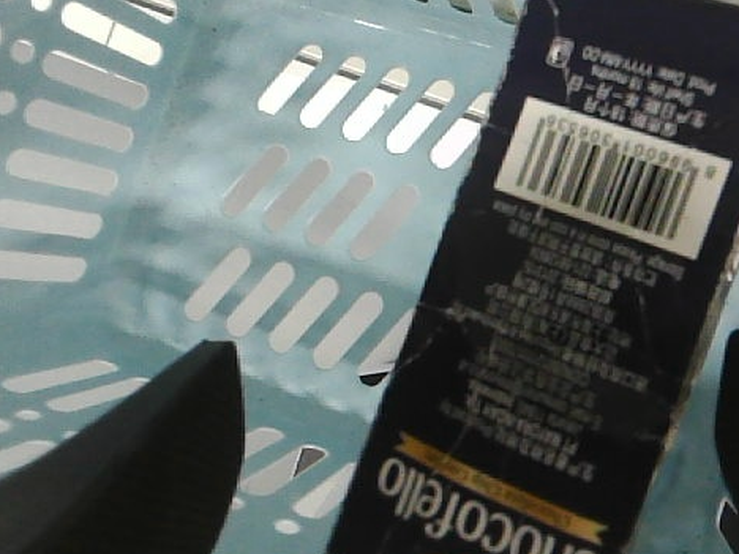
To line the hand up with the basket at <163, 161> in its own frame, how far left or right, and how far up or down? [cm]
12.3 cm left and 2.5 cm down
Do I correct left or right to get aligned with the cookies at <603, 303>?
right
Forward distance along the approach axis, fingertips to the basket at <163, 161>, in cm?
roughly 19.6 cm
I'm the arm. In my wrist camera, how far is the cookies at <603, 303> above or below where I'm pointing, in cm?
1.7 cm up
